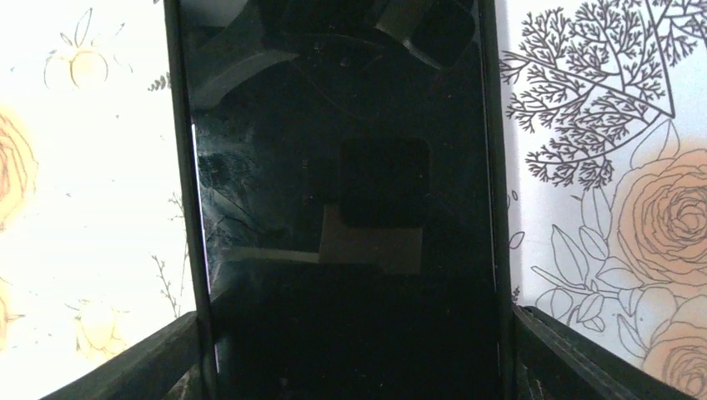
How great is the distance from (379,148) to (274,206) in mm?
32

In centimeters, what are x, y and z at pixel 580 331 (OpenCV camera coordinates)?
(6.2, 3.5, 9.7)

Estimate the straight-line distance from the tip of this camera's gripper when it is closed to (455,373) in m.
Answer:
0.028

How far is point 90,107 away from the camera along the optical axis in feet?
0.313

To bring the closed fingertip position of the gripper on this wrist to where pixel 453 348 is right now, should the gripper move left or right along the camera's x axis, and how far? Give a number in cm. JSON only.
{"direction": "right", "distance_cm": 2.4}

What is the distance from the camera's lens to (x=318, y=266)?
0.095 m

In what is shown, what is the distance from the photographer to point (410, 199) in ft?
0.309

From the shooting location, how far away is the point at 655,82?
9.3 cm

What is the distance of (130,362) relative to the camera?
2.58 inches

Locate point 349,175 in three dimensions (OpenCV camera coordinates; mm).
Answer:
(-1, -7, 94)

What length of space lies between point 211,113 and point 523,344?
3.88 inches

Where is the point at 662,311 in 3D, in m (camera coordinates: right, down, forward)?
(0.084, 0.029, 0.097)

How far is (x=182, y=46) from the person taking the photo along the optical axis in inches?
3.69

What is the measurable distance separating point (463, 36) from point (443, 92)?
0.015 metres

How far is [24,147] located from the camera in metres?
0.096

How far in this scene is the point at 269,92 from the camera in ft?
0.305

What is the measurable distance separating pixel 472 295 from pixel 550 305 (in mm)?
22

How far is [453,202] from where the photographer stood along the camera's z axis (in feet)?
0.309

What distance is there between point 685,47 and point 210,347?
0.148 metres

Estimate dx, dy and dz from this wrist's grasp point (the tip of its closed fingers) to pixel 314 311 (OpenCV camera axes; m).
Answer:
(-0.013, -0.005, 0.001)

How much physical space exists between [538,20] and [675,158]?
52mm
